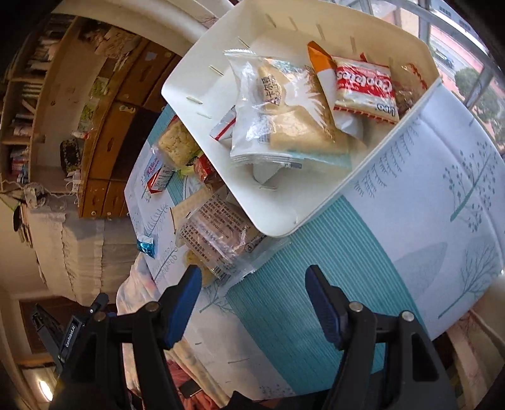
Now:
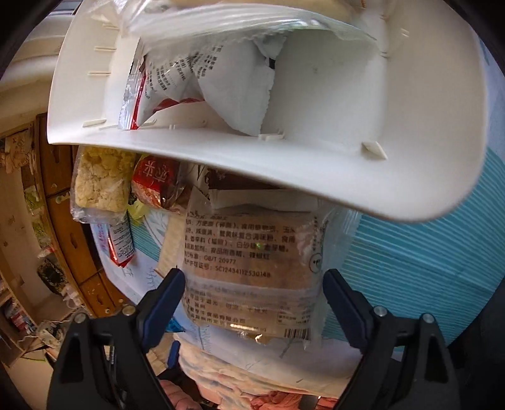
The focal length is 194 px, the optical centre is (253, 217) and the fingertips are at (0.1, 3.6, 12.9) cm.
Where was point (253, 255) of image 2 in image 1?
[228, 226]
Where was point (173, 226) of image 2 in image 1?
[200, 193]
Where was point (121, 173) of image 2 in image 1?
[193, 147]
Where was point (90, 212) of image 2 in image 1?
[162, 153]
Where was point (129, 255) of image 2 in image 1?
[159, 189]
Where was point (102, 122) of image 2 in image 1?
[199, 103]
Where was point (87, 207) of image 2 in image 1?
[162, 150]
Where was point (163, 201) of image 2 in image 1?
[205, 179]
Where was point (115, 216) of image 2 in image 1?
[174, 166]
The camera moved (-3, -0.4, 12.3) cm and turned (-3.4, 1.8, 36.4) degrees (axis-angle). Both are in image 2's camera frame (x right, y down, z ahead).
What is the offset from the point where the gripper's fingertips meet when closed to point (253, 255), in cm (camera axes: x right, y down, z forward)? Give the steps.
In image 1: (228, 226)
Lens distortion: small
Without the rotation = (228, 226) rotated by (3.4, -1.8, -36.4) degrees = (229, 230)
Shift in y = 230 - 255 = -25 px
Pixels from centre = 230 - 217 = 13 px
Depth = (focal length * move down - pixels from centre * move ahead) / shift = (194 * (-0.4) - 13 * 12.3) / (-25) = (-77.6 - 159.9) / (-25) = -237.5 / (-25) = 9.5 cm
Right of the camera = (x - centre x) * depth / focal length = (253 - 253) * 9.5 / 194 = 0.0 cm
Down from the camera = (y - centre y) * depth / focal length = (255 - 217) * 9.5 / 194 = 1.9 cm
From the fingertips = (right, down, depth) - fingertips = (0.0, 1.9, 9.5) - (0.1, 3.6, 12.9) = (-0.1, -1.7, -3.4) cm
Would closing now pinch that exact spot? no
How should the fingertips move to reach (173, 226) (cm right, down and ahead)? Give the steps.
In image 1: (200, 193)
Lens distortion: too large to triangulate
Depth by eye ~ 16.6 cm
Right of the camera ~ -7.2 cm
Down from the camera ~ 0.8 cm
From the fingertips = (right, down, depth) - fingertips = (-7.2, 0.8, 16.6) - (0.1, 3.6, 12.9) = (-7.3, -2.8, 3.7) cm
Would closing now pinch that exact spot? no
